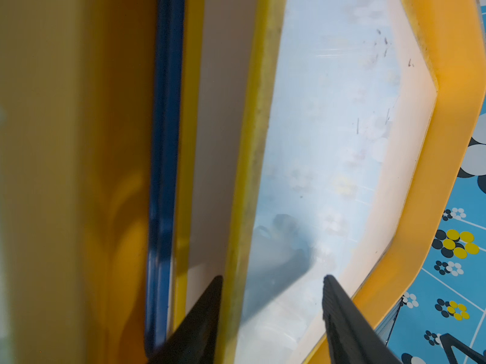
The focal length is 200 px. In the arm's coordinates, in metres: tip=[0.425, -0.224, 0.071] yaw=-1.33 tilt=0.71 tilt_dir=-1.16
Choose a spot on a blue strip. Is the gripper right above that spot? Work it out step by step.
Blue strip: pixel (169, 130)
Going straight down, the gripper lands at: (269, 286)
Error right in the picture ≈ -0.021 m
Error up in the picture ≈ 0.065 m
Picture right, in the arm's axes = (cos(yaw), sin(yaw)) = (cos(-1.33), sin(-1.33)) = (0.238, -0.971)
Picture up, in the arm's axes = (-sin(yaw), cos(yaw)) = (0.971, 0.238)
Move = error right · picture right + error up · picture up = -0.021 · (0.238, -0.971) + 0.065 · (0.971, 0.238) = (0.058, 0.036) m
Target = tip + move = (0.425, -0.224) + (0.058, 0.036) = (0.483, -0.188) m
Length of the move = √(0.058² + 0.036²) = 0.068 m
Lined up (within 0.02 m)? 0.068 ≥ 0.02, so no
